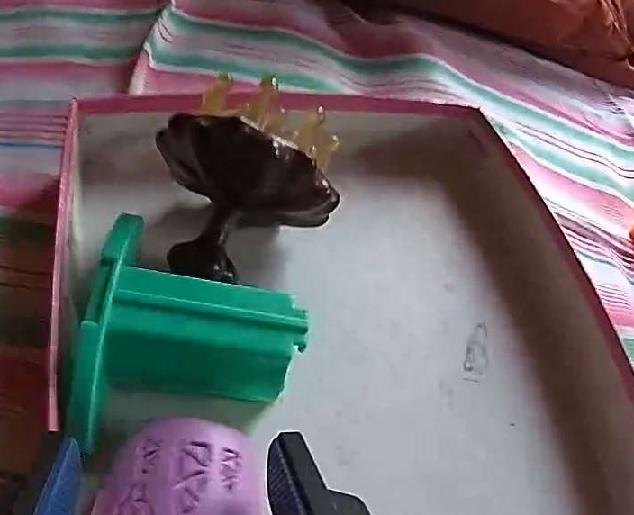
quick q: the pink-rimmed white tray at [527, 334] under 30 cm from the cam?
yes
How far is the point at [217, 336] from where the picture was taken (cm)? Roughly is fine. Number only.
14
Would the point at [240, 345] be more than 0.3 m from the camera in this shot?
no
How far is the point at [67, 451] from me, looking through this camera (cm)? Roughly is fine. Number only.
10
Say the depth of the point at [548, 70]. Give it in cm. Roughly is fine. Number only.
40
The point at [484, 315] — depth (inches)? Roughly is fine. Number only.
8
